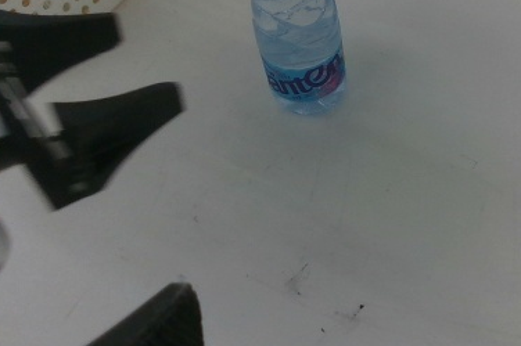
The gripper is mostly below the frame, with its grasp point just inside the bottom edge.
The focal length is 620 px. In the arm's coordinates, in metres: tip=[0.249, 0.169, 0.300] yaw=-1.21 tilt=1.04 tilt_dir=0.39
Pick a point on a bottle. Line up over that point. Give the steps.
Bottle: pixel (298, 28)
Going straight down, the gripper lands: below the image
Offset right in the image ≈ -0.058 m
Offset up in the image ≈ 0.316 m
Image right, in the arm's axes = (cos(yaw), sin(yaw)) = (cos(-1.21), sin(-1.21)) = (0.353, -0.936)
Image up, in the arm's axes = (-sin(yaw), cos(yaw)) = (0.936, 0.353)
Move = offset right * image right + offset up * image up = -0.058 * (0.353, -0.936) + 0.316 * (0.936, 0.353) = (0.275, 0.166) m
Goal = tip + move = (0.249, 0.169) + (0.275, 0.166) = (0.524, 0.335) m
Length of the move = sqrt(0.275^2 + 0.166^2) = 0.321 m
Lined up to begin with (within 0.02 m)? 0.321 >= 0.02, so no
